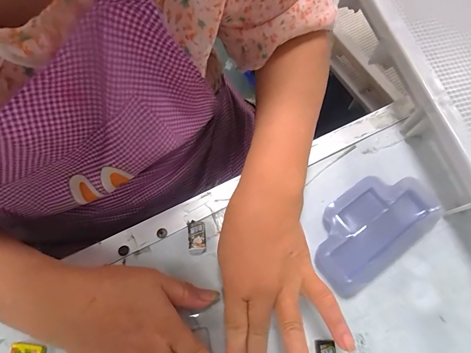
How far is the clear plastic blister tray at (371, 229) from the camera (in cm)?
30.1
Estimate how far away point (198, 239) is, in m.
0.291
